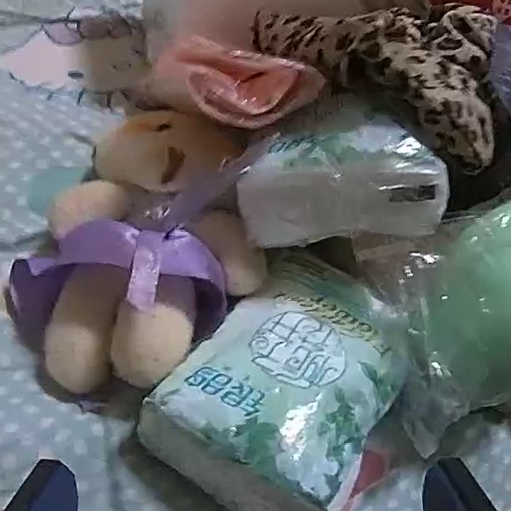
**Question:** I'd like the distance from the camera to the white tissue pack @ (338, 184).
**Answer:** 129 mm

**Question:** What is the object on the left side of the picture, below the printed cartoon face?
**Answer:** It is a tan plush toy wearing a purple ribbon-like skirt.

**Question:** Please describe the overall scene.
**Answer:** Several soft and plastic-wrapped items lie close together on a pale, dotted fabric surface. They include a plush toy, packs with a green leafy design, a leopard-print item and a light green object in clear plastic. Two dark gripper tips are visible at the bottom corners.

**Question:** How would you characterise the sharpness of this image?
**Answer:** Somewhat soft and slightly blurry.

